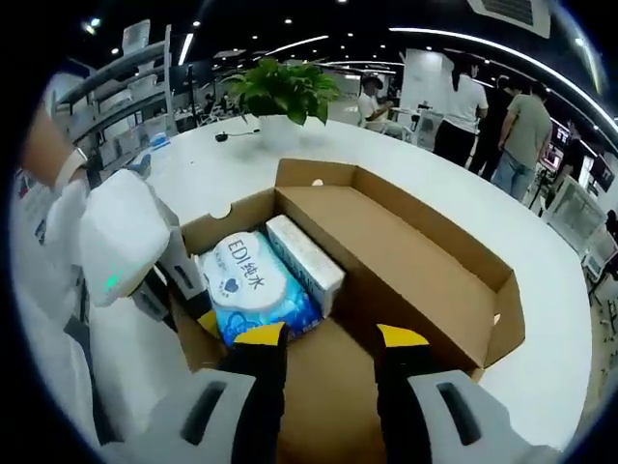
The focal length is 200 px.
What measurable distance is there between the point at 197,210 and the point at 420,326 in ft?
1.439

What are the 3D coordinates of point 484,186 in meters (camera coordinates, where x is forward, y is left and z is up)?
(0.557, -0.593, 0.183)

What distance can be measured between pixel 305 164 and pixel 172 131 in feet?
8.429

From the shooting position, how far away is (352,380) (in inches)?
6.54

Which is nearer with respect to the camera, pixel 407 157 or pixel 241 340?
pixel 241 340

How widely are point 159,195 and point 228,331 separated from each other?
51.0cm

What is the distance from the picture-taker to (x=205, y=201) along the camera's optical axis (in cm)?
40.1

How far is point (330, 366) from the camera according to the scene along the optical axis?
17.7 cm

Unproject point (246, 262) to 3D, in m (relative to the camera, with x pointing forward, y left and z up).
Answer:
(0.199, 0.078, -0.027)

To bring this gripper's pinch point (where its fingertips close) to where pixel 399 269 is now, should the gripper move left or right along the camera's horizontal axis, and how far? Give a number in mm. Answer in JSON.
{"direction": "right", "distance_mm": 57}

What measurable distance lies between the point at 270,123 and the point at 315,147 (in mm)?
183

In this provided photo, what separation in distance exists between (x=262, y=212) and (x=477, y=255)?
11.42 inches

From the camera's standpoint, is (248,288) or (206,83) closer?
(248,288)

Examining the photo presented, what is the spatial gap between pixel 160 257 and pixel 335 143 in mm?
715

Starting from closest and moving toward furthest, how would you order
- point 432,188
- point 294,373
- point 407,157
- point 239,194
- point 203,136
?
point 294,373 → point 239,194 → point 432,188 → point 407,157 → point 203,136

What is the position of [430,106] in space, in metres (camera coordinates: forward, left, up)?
(3.900, -2.754, 3.301)

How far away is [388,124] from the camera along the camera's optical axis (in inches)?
91.27

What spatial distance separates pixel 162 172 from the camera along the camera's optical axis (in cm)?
56.5

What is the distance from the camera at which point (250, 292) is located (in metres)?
0.174

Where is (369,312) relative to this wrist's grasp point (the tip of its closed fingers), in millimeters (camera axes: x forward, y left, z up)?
(49, -32, -16)

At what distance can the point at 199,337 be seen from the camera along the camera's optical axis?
0.143 metres

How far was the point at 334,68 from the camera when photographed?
4.709 metres

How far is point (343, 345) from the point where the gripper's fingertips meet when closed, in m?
0.093

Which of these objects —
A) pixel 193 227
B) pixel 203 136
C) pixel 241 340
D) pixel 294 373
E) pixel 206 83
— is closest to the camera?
pixel 241 340

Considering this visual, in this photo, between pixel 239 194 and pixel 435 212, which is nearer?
pixel 435 212

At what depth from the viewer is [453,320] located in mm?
128

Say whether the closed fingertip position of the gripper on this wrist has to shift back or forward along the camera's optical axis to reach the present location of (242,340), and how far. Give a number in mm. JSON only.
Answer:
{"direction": "back", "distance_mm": 46}
